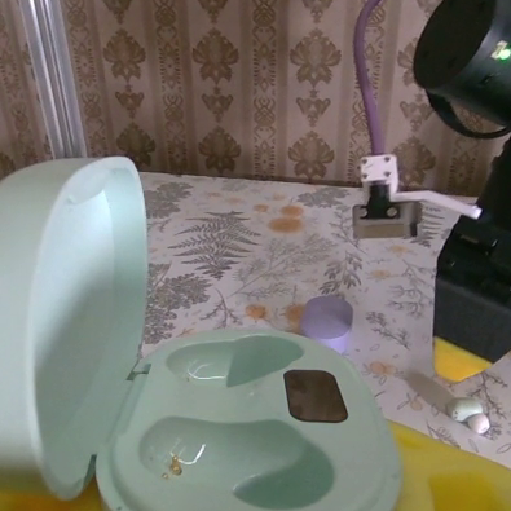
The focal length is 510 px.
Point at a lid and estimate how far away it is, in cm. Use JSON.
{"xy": [9, 349], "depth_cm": 4.5}
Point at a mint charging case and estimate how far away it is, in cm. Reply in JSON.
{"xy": [239, 452], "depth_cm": 6.8}
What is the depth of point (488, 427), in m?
0.33
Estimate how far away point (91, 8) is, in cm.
72.0
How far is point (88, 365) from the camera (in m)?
0.08
